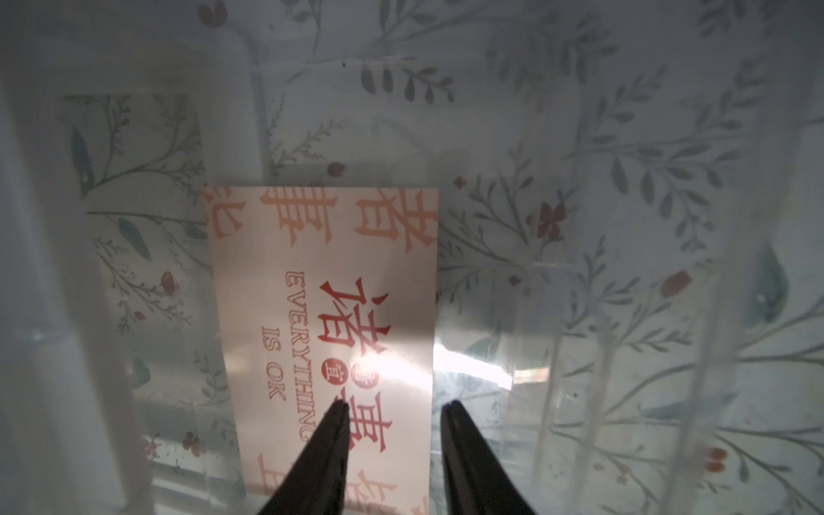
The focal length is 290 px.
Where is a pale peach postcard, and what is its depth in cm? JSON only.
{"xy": [324, 256], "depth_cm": 11.6}
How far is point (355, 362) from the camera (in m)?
0.13
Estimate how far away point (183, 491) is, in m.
0.17
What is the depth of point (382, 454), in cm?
13.7
